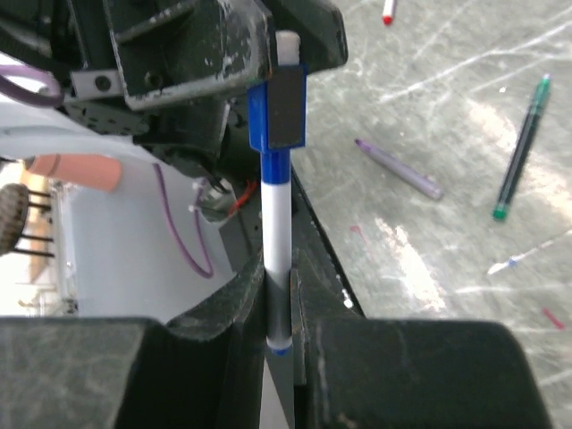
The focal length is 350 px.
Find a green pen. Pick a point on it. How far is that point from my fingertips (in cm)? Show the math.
Where the fingertips would meet: at (280, 256), depth ~ 14.9 cm
Green pen: at (529, 129), depth ~ 27.3 cm
Forward = object depth - fingertip depth = 27.3 - 14.9 = 12.4 cm
Right of the fingertips ~ 19.1 cm
Down from the fingertips ~ -8.4 cm
Straight-line distance = sqrt(forward**2 + right**2 + down**2) = sqrt(12.4**2 + 19.1**2 + (-8.4)**2) = 24.3 cm
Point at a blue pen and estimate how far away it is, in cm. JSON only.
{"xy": [277, 102], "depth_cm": 8.9}
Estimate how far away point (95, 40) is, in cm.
13.4
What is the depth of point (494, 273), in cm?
27.3
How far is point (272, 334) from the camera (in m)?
0.040
